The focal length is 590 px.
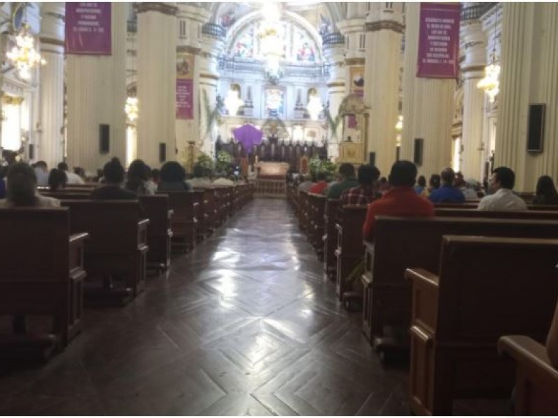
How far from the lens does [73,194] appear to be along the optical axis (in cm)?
678

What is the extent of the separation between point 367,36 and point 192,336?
16466 millimetres

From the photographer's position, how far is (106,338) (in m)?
4.41

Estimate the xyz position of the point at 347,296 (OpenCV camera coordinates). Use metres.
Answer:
(0.64, 0.81, 5.45)

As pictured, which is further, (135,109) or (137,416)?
(135,109)

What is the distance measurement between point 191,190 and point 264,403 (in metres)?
6.41

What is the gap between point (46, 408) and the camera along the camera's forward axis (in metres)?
3.06

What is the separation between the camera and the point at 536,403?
2.05 meters

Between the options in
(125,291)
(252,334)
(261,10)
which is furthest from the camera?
(261,10)

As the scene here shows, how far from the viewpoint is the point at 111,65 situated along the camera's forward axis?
44.2 feet

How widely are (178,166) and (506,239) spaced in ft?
23.6

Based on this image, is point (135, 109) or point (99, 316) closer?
point (99, 316)

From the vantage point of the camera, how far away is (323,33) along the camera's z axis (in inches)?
1526

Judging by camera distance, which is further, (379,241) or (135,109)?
(135,109)

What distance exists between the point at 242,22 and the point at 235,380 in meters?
40.7

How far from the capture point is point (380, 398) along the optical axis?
11.0 ft

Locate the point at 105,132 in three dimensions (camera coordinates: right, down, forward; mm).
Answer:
(-3971, -1766, 13414)

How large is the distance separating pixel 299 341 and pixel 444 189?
3.81 metres

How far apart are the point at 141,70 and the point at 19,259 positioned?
12526 mm

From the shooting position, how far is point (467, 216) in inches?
196

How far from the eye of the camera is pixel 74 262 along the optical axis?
444 cm

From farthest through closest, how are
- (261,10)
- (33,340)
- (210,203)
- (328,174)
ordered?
(261,10) → (328,174) → (210,203) → (33,340)

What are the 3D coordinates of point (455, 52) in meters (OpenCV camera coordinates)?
(3.65, -3.23, 12.08)
